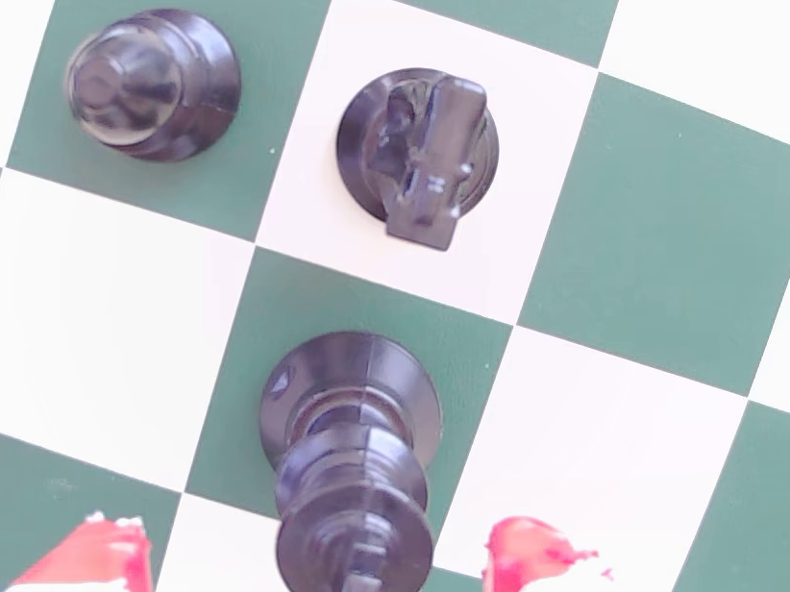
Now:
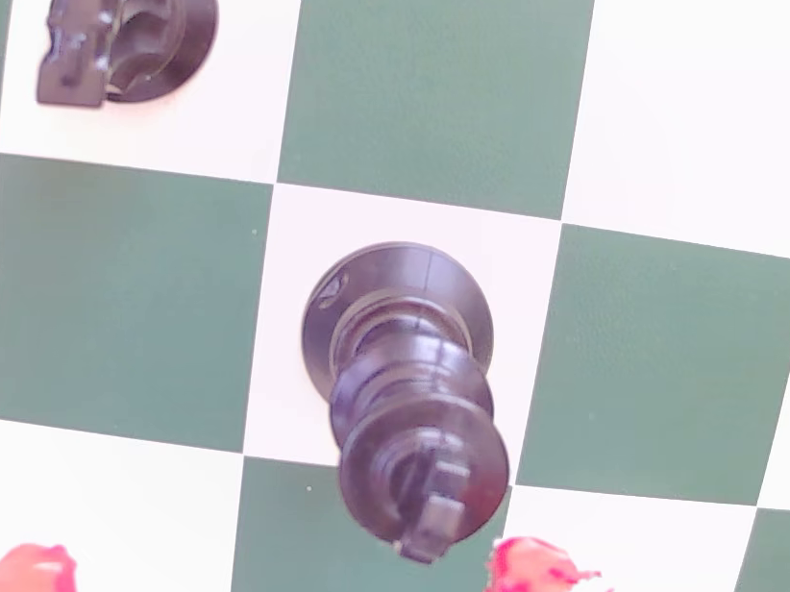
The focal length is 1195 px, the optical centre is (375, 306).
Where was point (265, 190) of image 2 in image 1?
[505, 330]
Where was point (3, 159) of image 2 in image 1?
[259, 252]
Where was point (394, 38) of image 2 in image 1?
[643, 213]
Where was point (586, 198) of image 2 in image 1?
[771, 381]
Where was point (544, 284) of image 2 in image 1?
[722, 452]
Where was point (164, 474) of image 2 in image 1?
hidden
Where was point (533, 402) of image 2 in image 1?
[690, 550]
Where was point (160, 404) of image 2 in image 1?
hidden
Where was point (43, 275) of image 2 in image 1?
[277, 370]
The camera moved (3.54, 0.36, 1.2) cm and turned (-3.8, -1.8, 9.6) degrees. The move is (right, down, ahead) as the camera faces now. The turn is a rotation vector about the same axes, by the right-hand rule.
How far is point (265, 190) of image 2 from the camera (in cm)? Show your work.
Match in image 1: (505, 330)
Lens distortion: small
With the camera's turn undone = (505, 330) rotated by (3.8, 1.8, -9.6) degrees = (539, 226)
Disparity in x = 539 - 265 = 274 px
Pixels from centre = 539 - 375 = 164 px
Depth = (focal length × move right - pixels from centre × move ahead) / disparity = (1195 × 3.54 - 164 × 1.2) / 274 = (4230.3 - 196.8) / 274 = 4033.5 / 274 = 14.7 cm
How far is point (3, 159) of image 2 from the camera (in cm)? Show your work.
Match in image 1: (259, 252)
Lens distortion: too large to triangulate
Depth ≈ 14.5 cm
